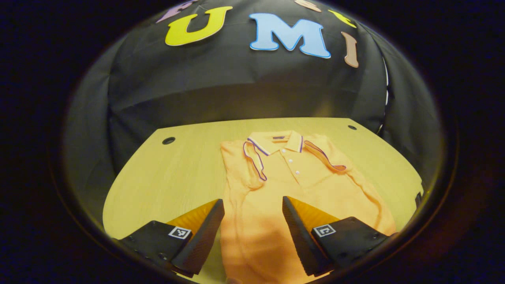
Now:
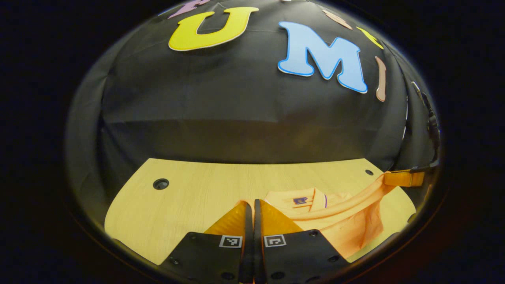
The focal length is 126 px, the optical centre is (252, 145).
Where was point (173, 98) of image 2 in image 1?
[174, 78]
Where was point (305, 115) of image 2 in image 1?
[277, 77]
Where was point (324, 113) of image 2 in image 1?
[294, 74]
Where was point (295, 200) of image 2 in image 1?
[274, 137]
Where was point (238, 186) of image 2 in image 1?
[229, 133]
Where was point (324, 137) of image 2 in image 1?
[299, 95]
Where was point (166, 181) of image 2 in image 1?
[172, 138]
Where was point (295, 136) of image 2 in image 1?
[272, 94]
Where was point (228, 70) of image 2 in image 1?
[213, 53]
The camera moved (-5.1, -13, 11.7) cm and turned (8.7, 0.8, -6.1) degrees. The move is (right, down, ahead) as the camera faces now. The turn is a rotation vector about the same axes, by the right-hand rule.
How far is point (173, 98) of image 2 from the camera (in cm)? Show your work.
In image 1: (174, 78)
Lens distortion: too large to triangulate
Estimated depth ≈ 33.8 cm
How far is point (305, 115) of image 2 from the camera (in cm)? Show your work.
In image 1: (277, 77)
Lens distortion: too large to triangulate
Estimated depth ≈ 40.0 cm
